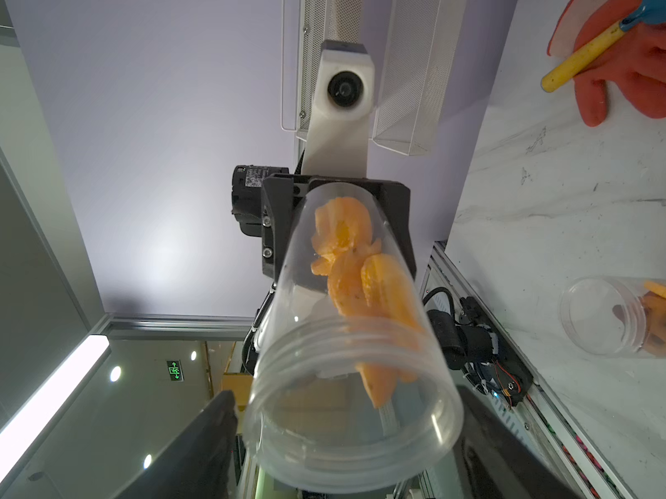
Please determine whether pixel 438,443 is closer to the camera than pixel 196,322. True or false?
true

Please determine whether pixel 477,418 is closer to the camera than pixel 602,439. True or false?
true

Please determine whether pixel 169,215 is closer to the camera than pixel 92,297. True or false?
true

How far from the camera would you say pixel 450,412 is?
0.076 metres

